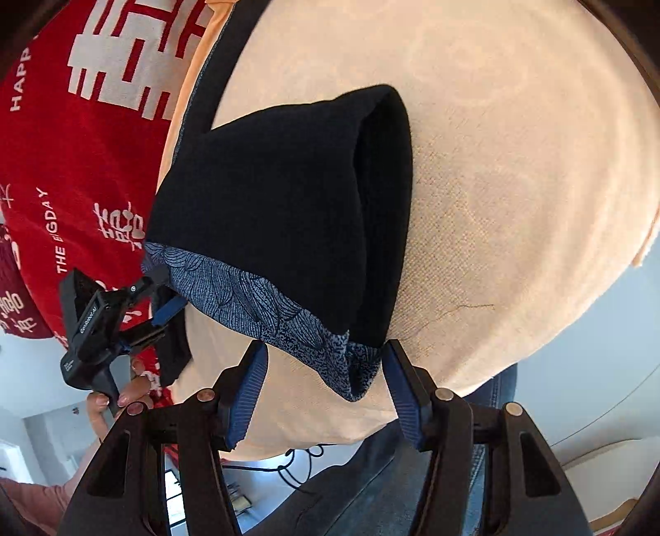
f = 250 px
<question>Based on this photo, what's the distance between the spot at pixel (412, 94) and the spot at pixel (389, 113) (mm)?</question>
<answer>19</answer>
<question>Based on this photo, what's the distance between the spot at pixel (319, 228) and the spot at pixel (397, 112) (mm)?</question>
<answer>69</answer>
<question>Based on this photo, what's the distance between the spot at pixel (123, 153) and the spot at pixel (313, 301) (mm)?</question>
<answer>459</answer>
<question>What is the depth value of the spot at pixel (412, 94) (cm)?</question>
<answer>9.6</answer>
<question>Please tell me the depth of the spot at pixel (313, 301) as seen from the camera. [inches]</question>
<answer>5.0</answer>
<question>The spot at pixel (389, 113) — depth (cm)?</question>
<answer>9.9</answer>
